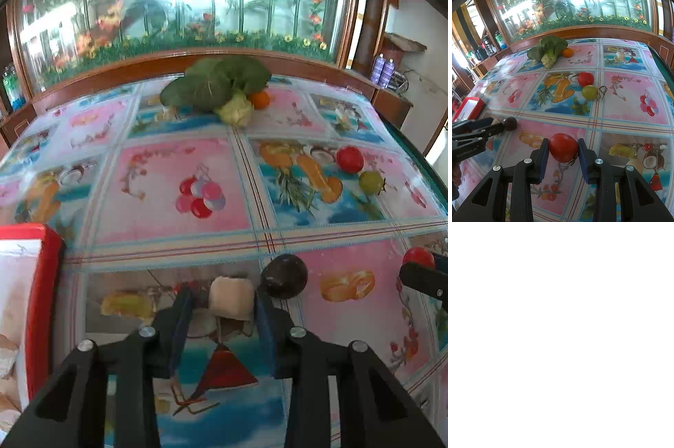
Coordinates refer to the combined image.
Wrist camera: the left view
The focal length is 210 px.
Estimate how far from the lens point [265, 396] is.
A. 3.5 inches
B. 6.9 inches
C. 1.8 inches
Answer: A
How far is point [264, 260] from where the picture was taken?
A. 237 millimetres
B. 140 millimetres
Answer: B
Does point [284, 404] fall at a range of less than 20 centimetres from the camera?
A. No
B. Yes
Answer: B
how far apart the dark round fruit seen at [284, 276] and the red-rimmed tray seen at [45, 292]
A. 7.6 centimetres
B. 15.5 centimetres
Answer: B
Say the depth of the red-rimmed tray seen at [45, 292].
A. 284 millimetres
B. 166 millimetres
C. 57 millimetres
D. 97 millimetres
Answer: D
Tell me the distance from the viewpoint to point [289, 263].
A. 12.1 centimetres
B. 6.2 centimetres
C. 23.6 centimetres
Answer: A
